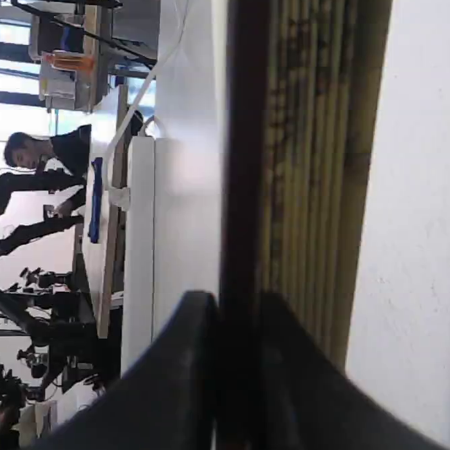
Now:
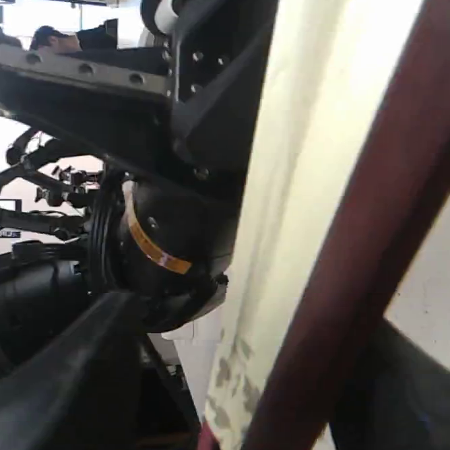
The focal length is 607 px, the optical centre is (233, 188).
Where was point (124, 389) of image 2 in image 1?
on the gripper
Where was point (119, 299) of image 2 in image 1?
on the gripper
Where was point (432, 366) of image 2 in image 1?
on the gripper
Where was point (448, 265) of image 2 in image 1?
hidden
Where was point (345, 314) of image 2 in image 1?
on the gripper
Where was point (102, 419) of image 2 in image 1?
on the gripper
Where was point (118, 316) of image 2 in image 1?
on the gripper
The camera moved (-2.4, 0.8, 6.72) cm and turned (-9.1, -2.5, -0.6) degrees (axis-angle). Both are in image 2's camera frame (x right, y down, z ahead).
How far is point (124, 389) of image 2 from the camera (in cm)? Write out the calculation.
In image 1: it moves with the camera, so can't triangulate
Depth: about 10.6 cm
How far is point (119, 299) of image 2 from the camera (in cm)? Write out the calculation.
In image 1: it moves with the camera, so can't triangulate
Depth: about 11.1 cm
